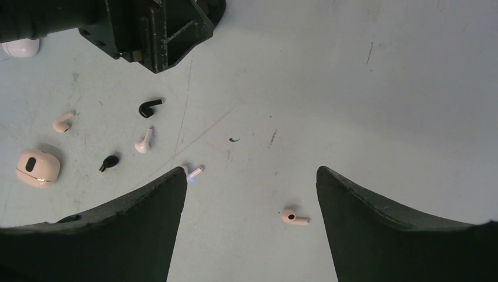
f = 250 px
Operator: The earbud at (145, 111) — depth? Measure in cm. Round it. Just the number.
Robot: 31
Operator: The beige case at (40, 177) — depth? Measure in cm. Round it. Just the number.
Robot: 32
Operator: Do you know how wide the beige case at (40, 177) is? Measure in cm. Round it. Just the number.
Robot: 5
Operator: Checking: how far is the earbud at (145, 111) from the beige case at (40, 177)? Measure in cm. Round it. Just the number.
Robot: 16
